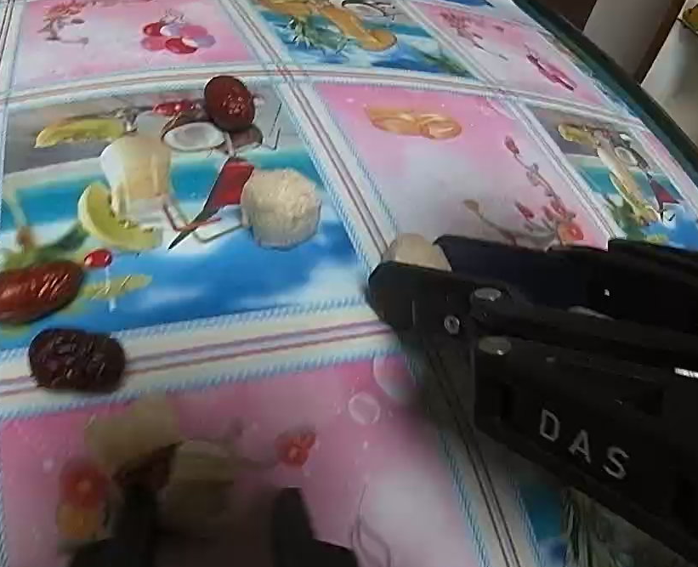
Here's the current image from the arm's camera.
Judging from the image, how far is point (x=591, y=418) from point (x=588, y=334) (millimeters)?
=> 28 millimeters
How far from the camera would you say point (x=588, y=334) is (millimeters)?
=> 102 millimeters
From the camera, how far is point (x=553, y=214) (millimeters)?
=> 248 millimeters
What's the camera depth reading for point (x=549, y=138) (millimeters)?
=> 301 millimeters
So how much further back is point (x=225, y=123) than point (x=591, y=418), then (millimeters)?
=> 129 millimeters
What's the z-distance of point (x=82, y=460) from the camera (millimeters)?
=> 117 millimeters
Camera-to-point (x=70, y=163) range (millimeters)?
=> 181 millimeters
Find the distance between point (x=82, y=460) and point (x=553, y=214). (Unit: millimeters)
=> 230 millimeters
